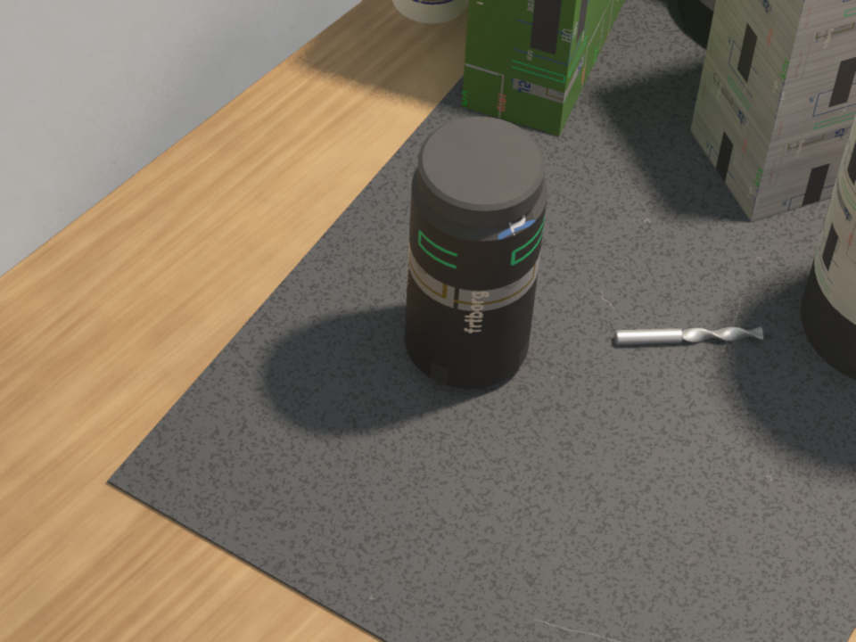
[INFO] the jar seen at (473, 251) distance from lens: 94.9 cm
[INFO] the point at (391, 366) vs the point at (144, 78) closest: the point at (391, 366)
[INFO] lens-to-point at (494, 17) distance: 109.9 cm
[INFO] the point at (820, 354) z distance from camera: 106.0 cm
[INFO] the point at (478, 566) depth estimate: 97.7 cm
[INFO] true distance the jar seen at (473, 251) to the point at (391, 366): 11.9 cm
